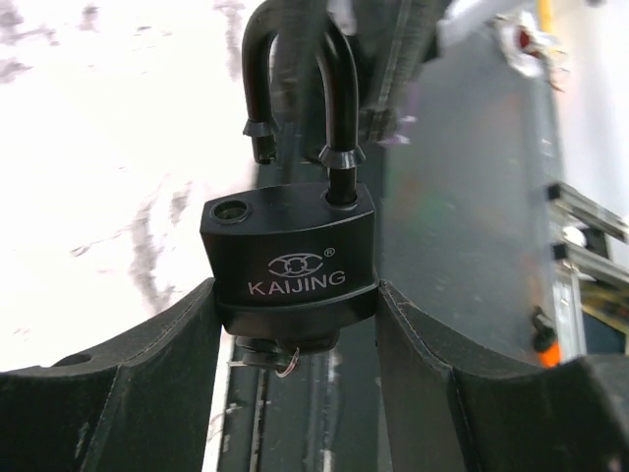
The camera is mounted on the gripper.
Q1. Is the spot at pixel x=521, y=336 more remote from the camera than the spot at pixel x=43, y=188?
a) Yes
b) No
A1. a

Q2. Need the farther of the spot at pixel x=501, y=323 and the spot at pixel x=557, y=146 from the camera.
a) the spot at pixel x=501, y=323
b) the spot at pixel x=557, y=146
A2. b

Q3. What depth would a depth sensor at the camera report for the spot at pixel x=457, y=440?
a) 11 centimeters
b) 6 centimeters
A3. b

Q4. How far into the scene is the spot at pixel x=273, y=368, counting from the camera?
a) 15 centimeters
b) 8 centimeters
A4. a

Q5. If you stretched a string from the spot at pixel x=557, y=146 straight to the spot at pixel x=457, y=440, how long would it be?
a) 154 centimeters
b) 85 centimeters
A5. b

